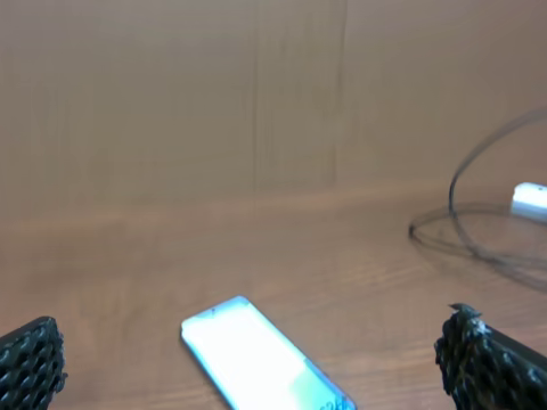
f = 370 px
camera-to-spot at (248, 134) distance	24.3 inches
the spot at (451, 95) distance from viewpoint	27.4 inches
the spot at (450, 40) range from camera	25.7 inches
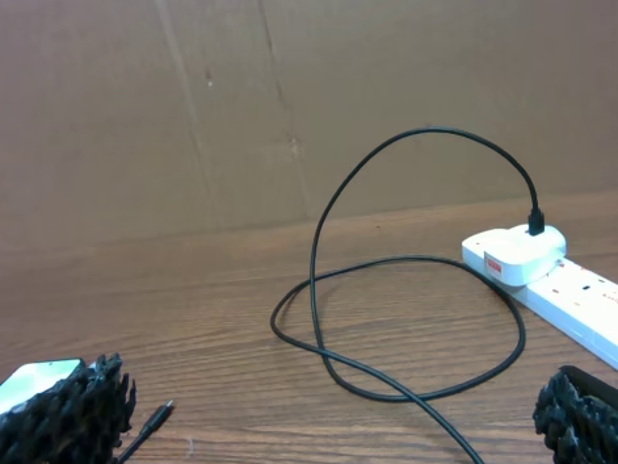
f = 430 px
camera-to-spot at (394, 310) distance	16.3 inches
the spot at (183, 65) distance from viewpoint	24.1 inches
the spot at (120, 401) range from camera	3.7 inches
